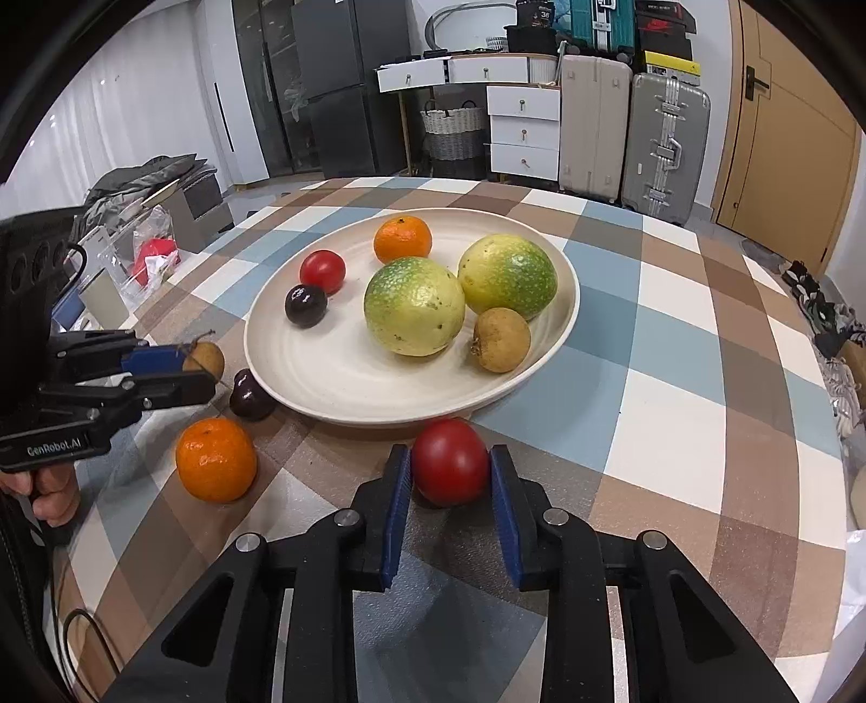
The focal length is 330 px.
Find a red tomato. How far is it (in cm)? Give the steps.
Position in the image: (451, 460)
Endpoints: (442, 419), (458, 505)
Apparent size = sqrt((458 - 442)**2 + (505 - 419)**2) = 87 px
Physical size ~ 3.3 cm
Depth = focal length * physical size / apparent size = 330 * 3.3 / 87 = 12.5 cm
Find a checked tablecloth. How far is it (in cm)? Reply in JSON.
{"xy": [677, 379], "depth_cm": 16.6}
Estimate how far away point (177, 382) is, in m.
0.117
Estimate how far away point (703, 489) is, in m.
0.122
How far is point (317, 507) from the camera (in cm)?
13.8
